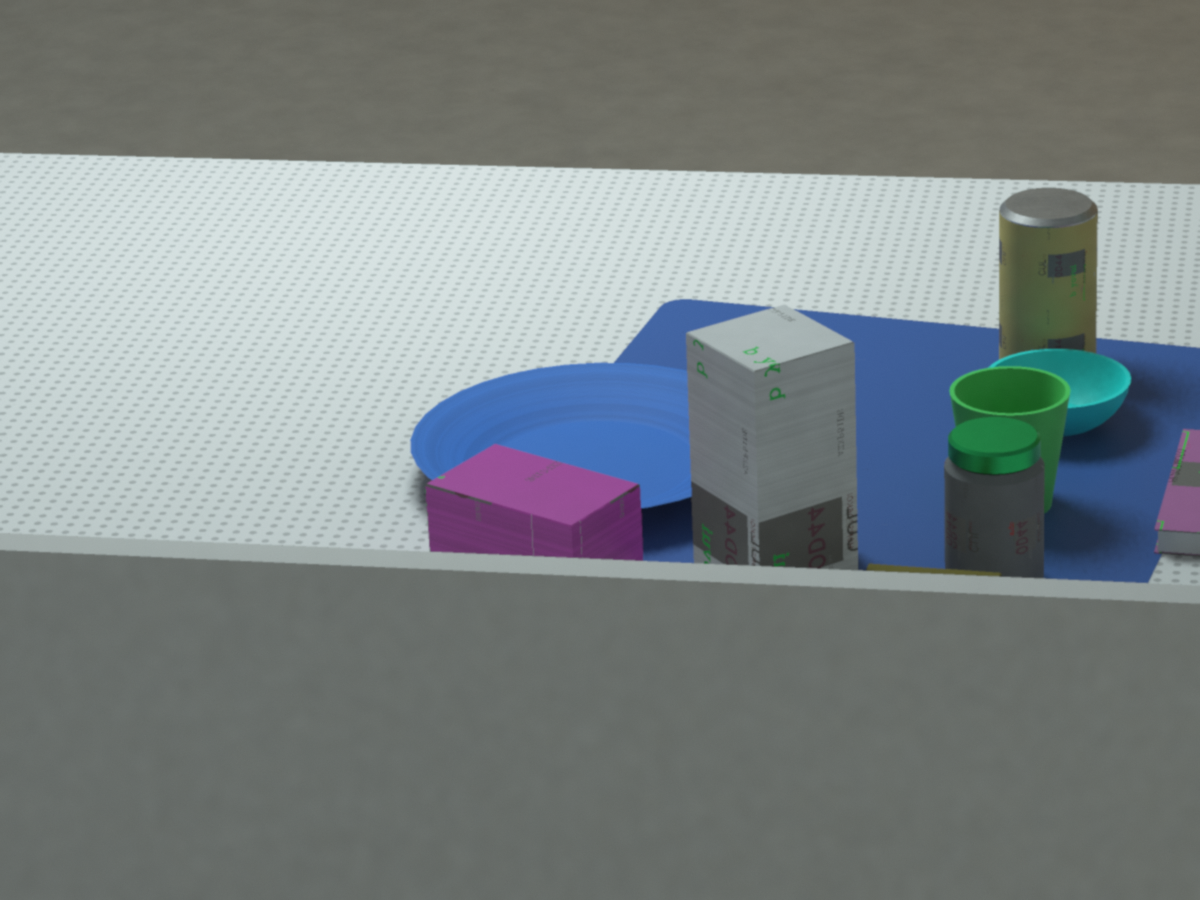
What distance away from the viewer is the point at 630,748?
6.907 ft

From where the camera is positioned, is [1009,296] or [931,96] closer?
[1009,296]

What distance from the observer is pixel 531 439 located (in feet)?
8.845

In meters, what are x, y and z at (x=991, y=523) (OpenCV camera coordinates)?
(0.236, 0.044, 2.435)

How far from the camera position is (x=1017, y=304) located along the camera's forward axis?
273.1 centimetres

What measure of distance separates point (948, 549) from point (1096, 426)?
0.244m

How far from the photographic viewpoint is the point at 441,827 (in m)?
2.147

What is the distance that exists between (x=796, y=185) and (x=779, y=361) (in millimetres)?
788

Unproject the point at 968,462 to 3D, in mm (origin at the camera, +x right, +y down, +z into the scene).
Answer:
(221, 8, 2427)

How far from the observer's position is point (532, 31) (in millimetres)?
5873

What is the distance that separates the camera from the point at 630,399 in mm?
2730

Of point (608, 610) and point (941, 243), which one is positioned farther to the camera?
point (941, 243)

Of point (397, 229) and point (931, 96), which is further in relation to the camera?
point (931, 96)

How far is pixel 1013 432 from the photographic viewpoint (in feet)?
8.023

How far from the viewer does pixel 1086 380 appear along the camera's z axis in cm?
271.6

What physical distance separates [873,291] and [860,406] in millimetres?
203

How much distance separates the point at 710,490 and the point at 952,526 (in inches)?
6.14
